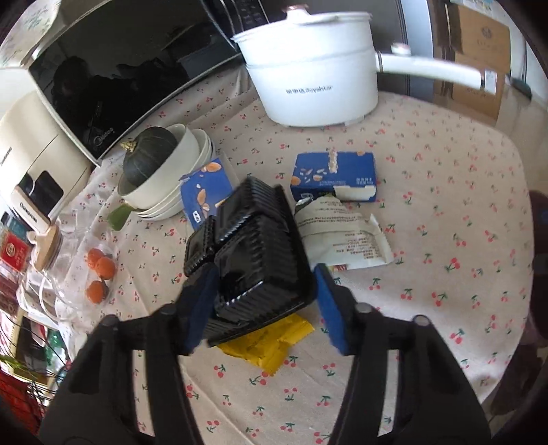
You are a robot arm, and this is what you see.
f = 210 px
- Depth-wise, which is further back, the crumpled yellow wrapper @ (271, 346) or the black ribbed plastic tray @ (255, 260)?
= crumpled yellow wrapper
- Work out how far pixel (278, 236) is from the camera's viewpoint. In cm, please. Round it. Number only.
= 14
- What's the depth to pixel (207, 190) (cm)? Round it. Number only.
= 23
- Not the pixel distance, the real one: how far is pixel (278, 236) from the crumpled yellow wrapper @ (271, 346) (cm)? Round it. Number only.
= 9
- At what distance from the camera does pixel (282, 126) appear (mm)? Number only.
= 346
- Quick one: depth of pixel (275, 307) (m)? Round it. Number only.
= 0.12
